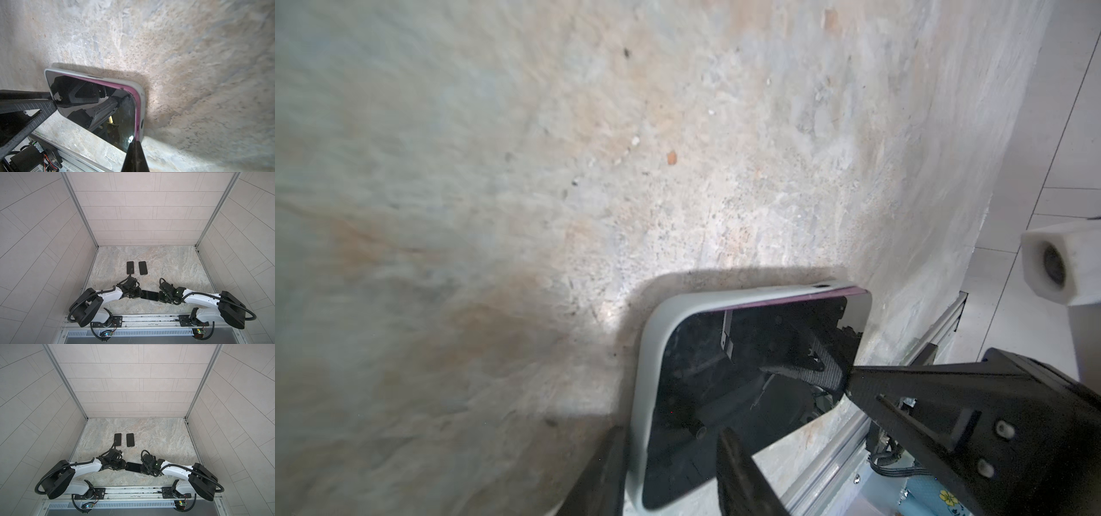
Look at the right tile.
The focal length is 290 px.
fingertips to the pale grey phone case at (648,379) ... 3cm
